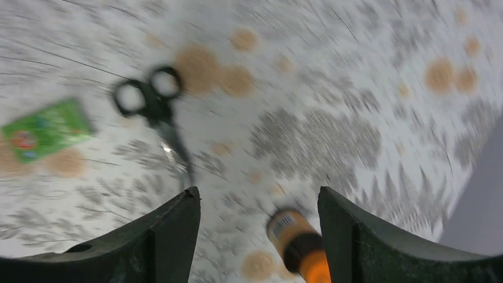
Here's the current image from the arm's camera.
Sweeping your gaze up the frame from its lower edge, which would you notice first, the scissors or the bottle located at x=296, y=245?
the bottle

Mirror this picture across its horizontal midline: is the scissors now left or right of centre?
left

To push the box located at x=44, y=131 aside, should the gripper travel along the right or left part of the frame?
left

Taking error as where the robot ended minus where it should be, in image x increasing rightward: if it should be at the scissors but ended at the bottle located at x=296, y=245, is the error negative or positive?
positive

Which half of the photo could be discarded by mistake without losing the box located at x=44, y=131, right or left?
right

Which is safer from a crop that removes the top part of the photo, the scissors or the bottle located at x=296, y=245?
the bottle

